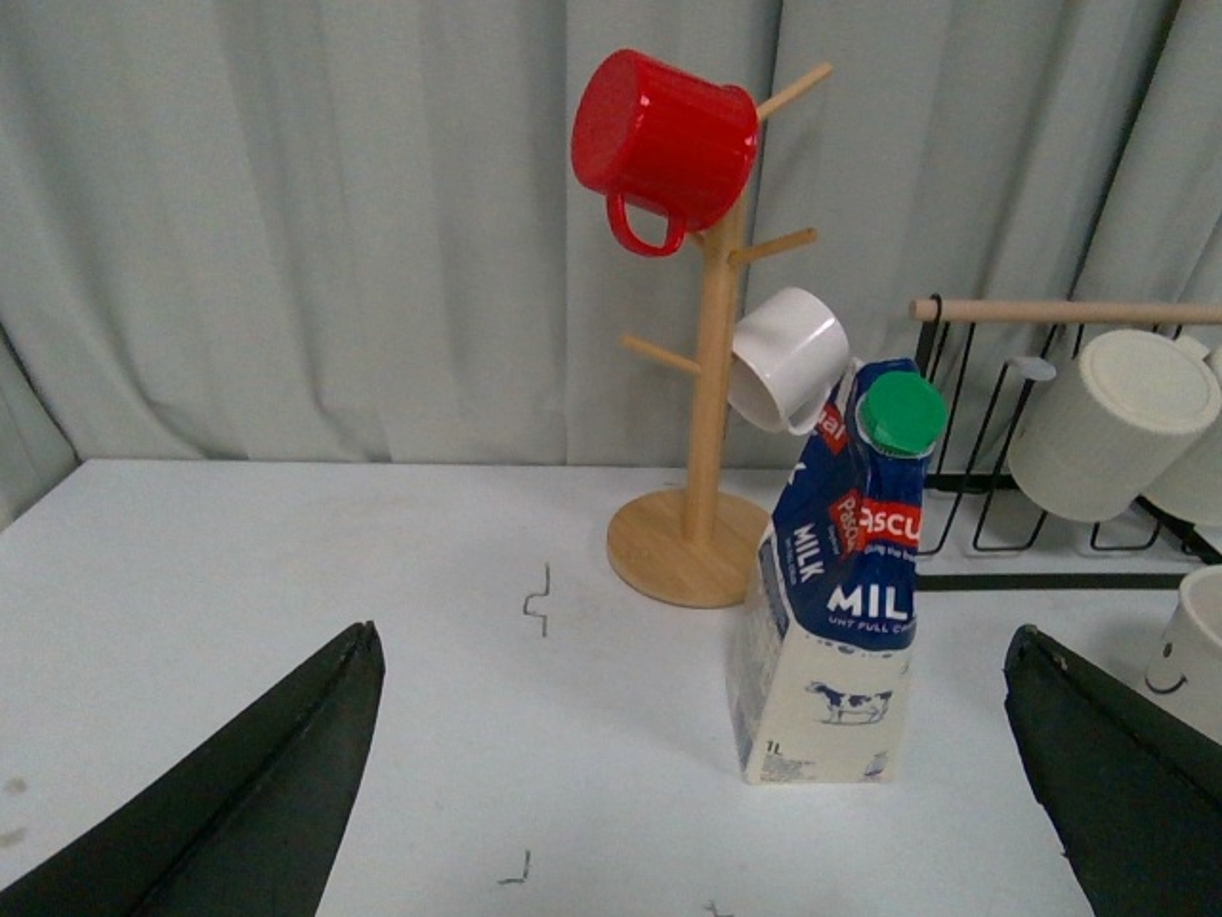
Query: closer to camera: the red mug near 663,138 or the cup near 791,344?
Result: The red mug.
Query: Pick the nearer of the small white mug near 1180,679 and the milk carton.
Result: The milk carton.
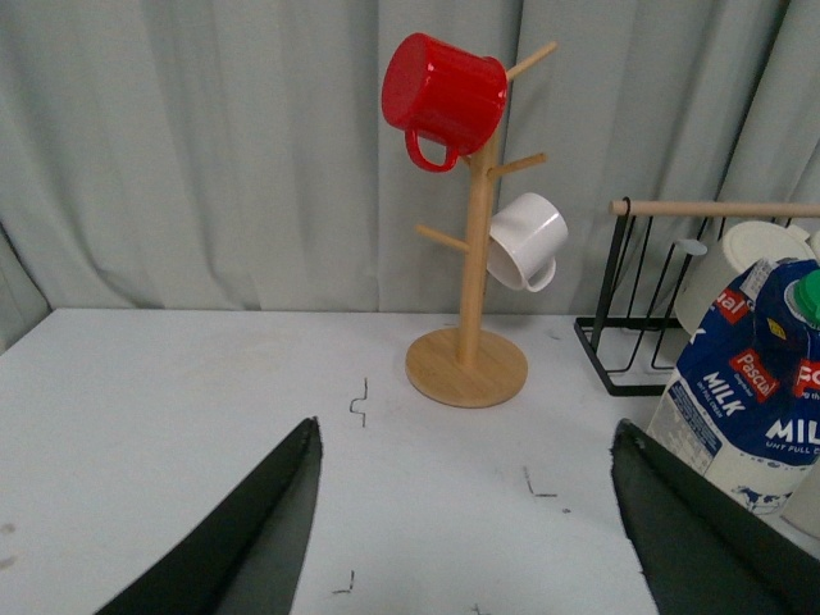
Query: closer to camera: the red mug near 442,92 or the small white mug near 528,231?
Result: The red mug.
